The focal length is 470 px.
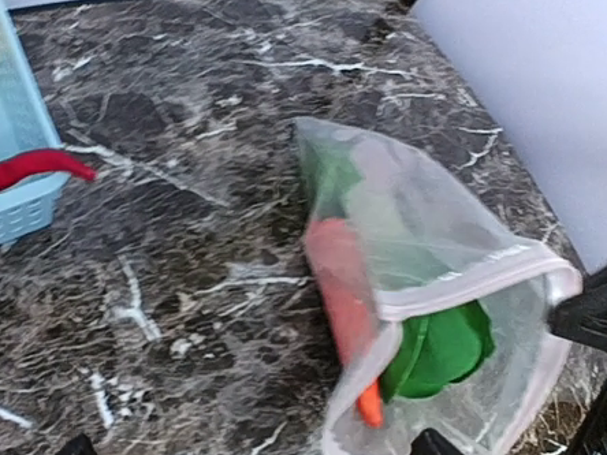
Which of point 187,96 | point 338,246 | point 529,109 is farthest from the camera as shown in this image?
point 529,109

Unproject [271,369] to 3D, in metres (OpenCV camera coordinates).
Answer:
(-0.024, 0.111, 0.354)

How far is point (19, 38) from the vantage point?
0.374 metres

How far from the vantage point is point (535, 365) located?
21.8 cm

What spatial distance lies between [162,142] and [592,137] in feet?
2.147

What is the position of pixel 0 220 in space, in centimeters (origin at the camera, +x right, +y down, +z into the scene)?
(-19.3, -0.3, 25.7)

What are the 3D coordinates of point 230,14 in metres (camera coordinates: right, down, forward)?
(-0.085, -0.260, 0.527)

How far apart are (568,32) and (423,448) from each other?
0.764 metres

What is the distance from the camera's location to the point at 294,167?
458 millimetres

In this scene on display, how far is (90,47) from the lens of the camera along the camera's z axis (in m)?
0.409

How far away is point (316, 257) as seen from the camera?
38.9 centimetres

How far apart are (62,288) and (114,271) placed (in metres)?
0.042

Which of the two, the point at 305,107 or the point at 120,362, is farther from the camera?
the point at 305,107

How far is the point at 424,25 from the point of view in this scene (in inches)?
32.74

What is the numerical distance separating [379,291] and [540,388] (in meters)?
0.115

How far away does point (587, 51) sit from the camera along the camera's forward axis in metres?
0.618

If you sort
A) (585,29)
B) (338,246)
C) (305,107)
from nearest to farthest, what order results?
(338,246)
(305,107)
(585,29)

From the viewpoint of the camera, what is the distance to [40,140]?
0.272m

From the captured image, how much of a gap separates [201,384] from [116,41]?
1.125ft

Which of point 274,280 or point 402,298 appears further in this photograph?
point 274,280

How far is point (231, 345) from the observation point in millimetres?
348

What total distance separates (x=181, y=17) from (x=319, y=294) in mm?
343

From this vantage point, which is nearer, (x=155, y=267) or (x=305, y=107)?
(x=155, y=267)
